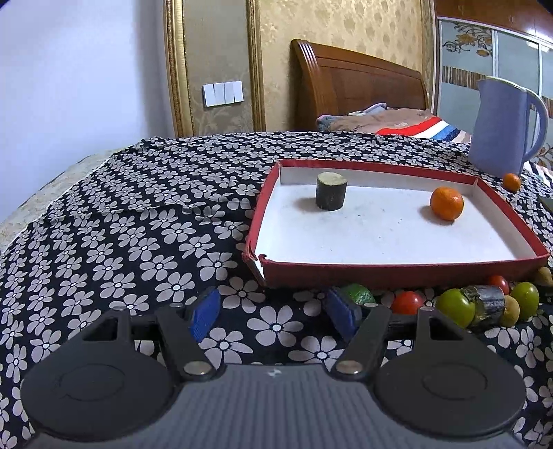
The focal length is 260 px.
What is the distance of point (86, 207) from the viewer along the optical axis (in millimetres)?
336

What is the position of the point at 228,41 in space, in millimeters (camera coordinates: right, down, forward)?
(-177, -741, 810)

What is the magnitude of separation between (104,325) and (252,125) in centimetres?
109.7

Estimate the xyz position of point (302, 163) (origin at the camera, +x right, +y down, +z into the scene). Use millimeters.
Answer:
(38, -87, 327)

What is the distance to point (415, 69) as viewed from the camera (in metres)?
1.949

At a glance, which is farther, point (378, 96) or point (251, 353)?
point (378, 96)

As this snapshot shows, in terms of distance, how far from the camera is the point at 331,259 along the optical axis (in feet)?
0.734

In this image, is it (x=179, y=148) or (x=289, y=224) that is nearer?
(x=289, y=224)

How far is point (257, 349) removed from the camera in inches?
5.97

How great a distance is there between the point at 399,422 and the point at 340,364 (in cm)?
2.5

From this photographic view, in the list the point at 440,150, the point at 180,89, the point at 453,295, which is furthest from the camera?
the point at 180,89

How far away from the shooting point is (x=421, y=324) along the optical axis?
7.5 centimetres

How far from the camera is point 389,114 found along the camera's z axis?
129.2 centimetres

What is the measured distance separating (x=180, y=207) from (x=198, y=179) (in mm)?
97

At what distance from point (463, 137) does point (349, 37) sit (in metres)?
1.181

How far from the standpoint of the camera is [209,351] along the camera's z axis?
146 mm

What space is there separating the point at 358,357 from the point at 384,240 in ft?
0.661

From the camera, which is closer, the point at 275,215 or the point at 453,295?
the point at 453,295

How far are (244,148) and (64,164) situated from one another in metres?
0.682

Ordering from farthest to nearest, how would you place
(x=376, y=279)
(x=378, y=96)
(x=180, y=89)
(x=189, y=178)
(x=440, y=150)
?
(x=378, y=96) → (x=180, y=89) → (x=440, y=150) → (x=189, y=178) → (x=376, y=279)

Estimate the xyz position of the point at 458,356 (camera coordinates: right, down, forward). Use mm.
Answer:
(53, 36, 53)

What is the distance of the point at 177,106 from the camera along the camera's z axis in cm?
80.3

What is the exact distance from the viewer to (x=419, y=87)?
1923 mm
